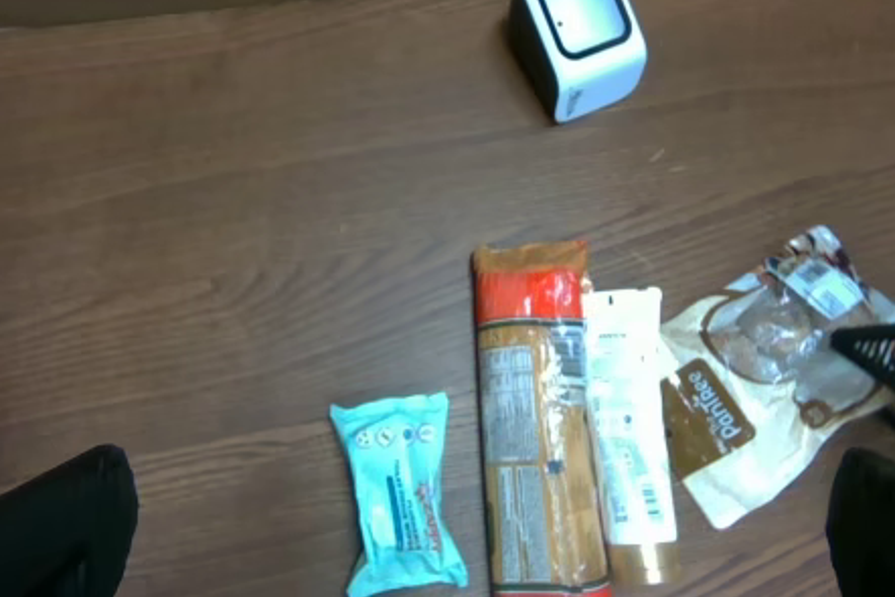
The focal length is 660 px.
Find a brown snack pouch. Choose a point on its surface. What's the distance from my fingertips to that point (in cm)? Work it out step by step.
Where the fingertips would meet: pixel (466, 483), depth ≈ 9.5 cm
Brown snack pouch: pixel (531, 278), depth ≈ 50.6 cm
Ahead = object depth - fingertip depth = 50.6 - 9.5 = 41.1 cm
Right of the fingertips ≈ 4.6 cm
Down from the fingertips ≈ -1.2 cm
Distance = √(ahead² + right² + down²) = √(41.1² + 4.6² + (-1.2)²) = 41.4 cm
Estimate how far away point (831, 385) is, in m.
0.51
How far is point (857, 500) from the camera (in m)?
0.08
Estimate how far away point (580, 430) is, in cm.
47.0
